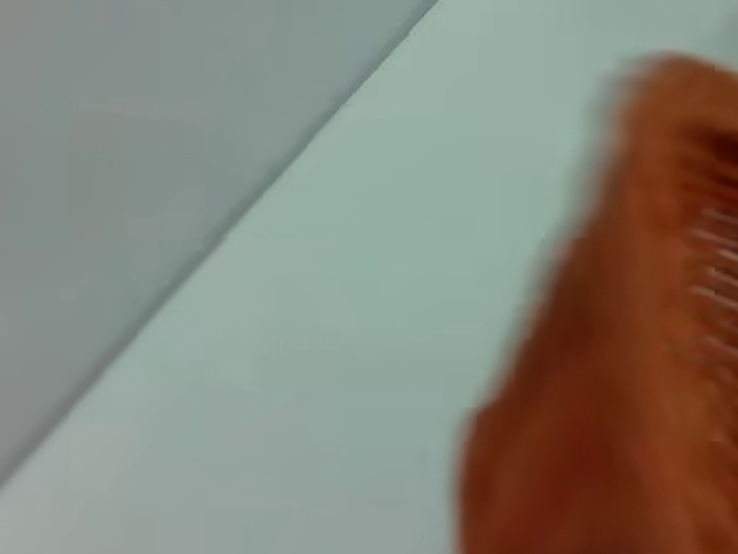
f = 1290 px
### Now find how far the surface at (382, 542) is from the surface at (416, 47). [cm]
Around 18.8 cm, point to point.

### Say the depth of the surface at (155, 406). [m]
The depth is 0.461 m.

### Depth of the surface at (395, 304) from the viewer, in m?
Estimated at 0.441 m.

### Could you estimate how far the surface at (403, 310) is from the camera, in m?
It's about 0.439 m away.

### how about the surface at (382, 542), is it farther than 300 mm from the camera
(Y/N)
Y

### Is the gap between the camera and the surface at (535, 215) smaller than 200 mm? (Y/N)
N

